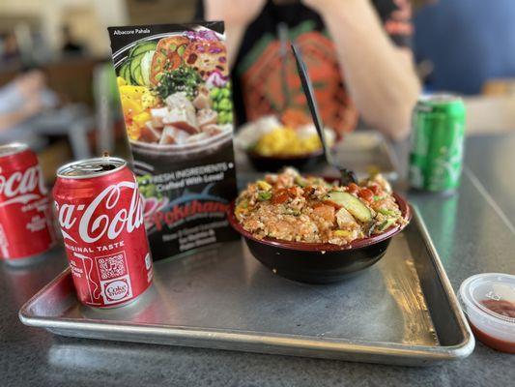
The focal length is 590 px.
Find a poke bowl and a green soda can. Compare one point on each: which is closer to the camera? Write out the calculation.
Poke bowl: at (329, 241), depth ~ 51.8 cm
Green soda can: at (437, 142), depth ~ 72.5 cm
Depths: 51.8 < 72.5
Closer: poke bowl
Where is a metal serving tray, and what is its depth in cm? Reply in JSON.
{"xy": [282, 309], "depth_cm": 54.0}
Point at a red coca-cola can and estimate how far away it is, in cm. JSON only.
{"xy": [103, 230], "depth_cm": 51.2}
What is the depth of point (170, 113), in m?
0.590
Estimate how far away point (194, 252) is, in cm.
65.5
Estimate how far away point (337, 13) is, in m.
0.999
